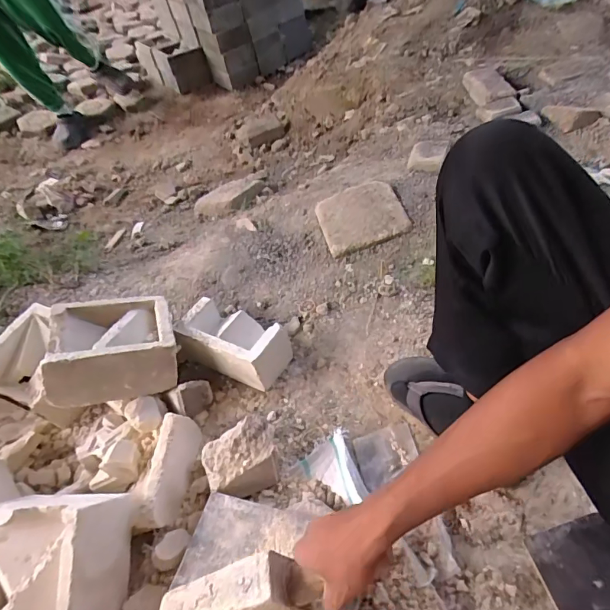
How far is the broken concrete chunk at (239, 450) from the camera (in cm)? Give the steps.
Edges: (244, 417), (244, 497)
Real size ≈ 12.8 cm
Apparent size = 497 - 417 = 80 px
Focal length ≈ 440 px
Distance from the camera = focal length * real size / apparent size = 440 * 12.8 / 80 = 70.4 cm
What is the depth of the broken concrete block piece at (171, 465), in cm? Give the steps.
Edges: (185, 416), (145, 531)
Real size ≈ 19.7 cm
Apparent size = sqrt((185 - 145)^2 + (531 - 416)^2) = 122 px
Distance from the camera = focal length * real size / apparent size = 440 * 19.7 / 122 = 71.0 cm
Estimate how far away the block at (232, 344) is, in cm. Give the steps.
Edges: (177, 321), (285, 369)
Real size ≈ 23.5 cm
Apparent size = sqrt((285 - 177)^2 + (369 - 321)^2) = 118 px
Distance from the camera = focal length * real size / apparent size = 440 * 23.5 / 118 = 87.6 cm
